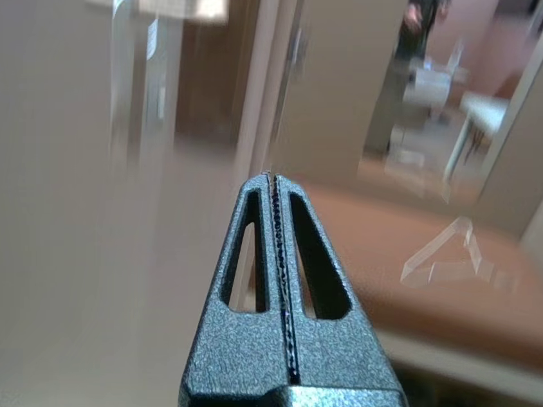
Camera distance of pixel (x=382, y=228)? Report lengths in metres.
1.105 metres
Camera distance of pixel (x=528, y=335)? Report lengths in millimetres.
859 millimetres
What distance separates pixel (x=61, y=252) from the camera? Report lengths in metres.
0.641 metres
